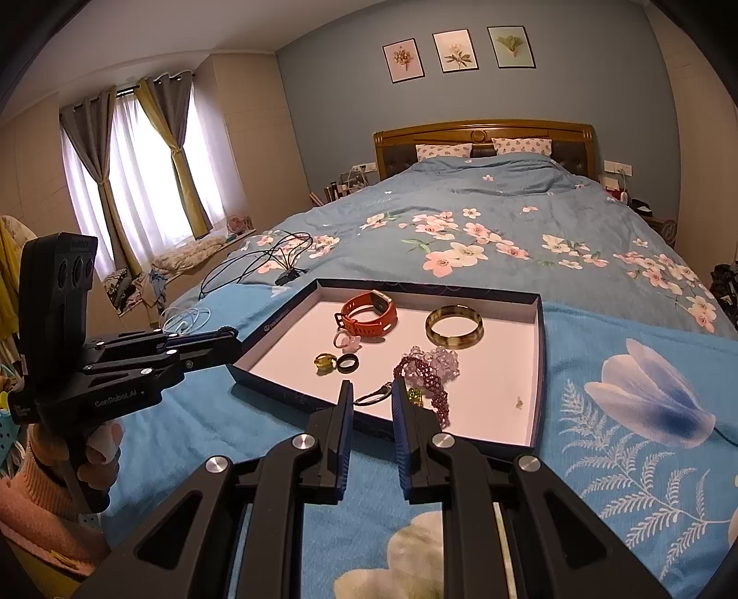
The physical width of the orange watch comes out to 6.3 centimetres.
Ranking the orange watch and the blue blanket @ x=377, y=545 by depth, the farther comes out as the orange watch.
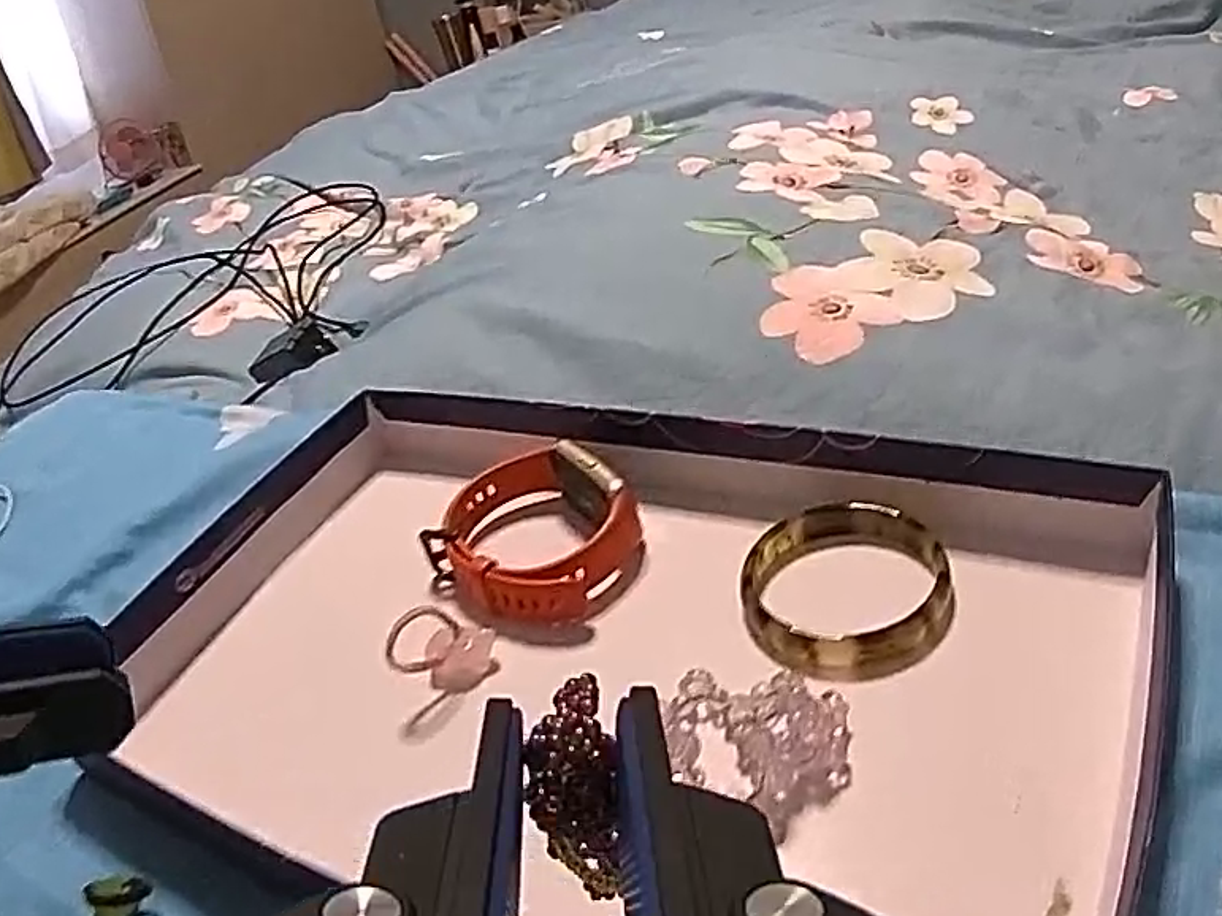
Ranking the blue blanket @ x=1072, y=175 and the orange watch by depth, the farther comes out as the blue blanket.
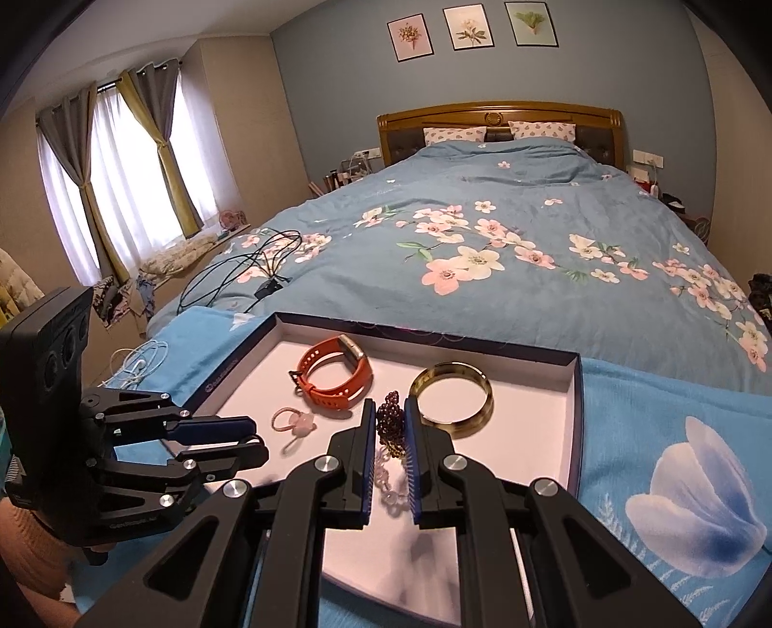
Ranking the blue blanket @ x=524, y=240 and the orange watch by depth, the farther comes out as the blue blanket.
